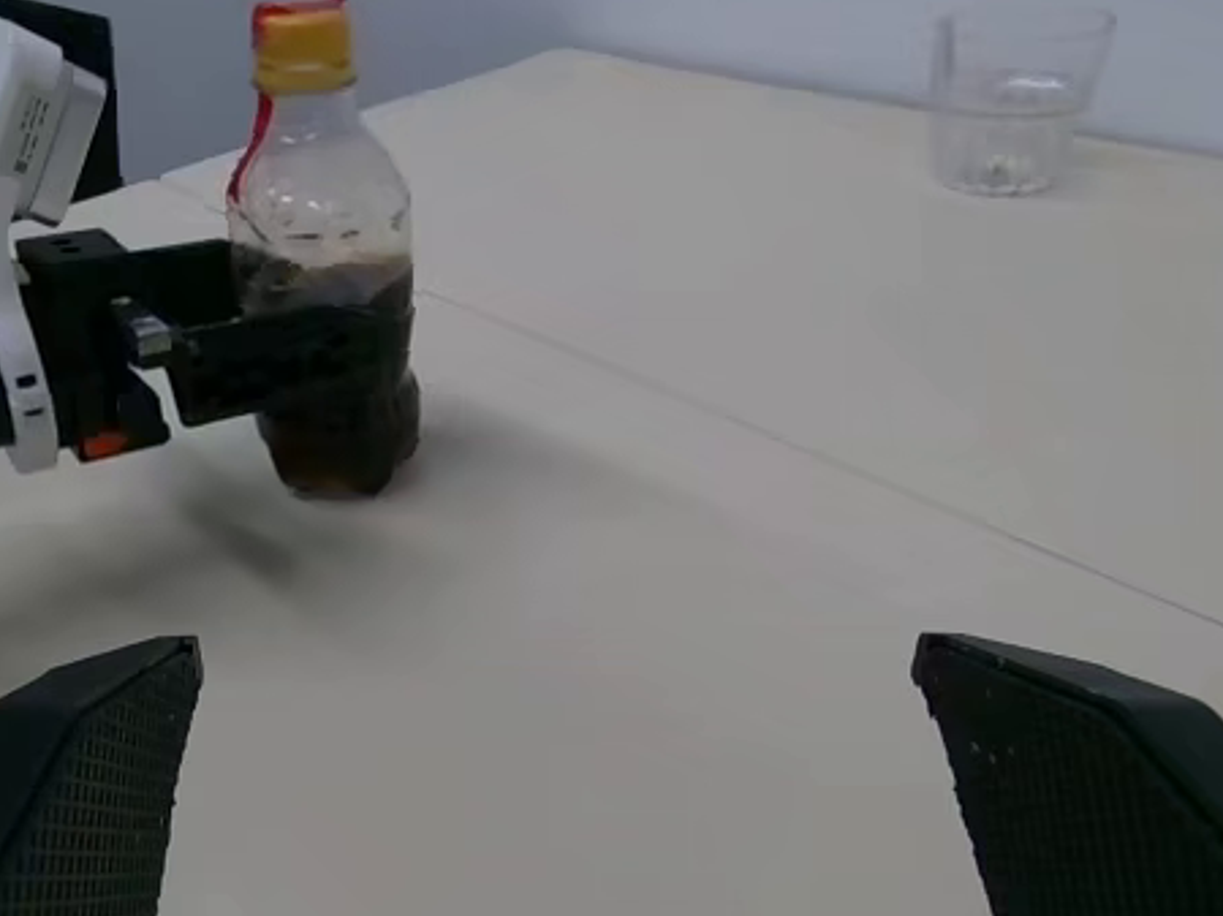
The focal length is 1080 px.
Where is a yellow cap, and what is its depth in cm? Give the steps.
Position in the image: (297, 36)
Opposite edges: (255, 51), (349, 40)
Apparent size = sqrt((349 - 255)**2 + (51 - 40)**2) = 95 px
True size ~ 2.6 cm
Depth = focal length * true size / apparent size = 1080 * 2.6 / 95 = 29.6 cm
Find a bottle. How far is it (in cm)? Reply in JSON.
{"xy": [316, 188], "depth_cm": 30.3}
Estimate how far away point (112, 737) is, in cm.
8.0
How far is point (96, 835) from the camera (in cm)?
7.6
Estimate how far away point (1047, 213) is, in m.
0.508
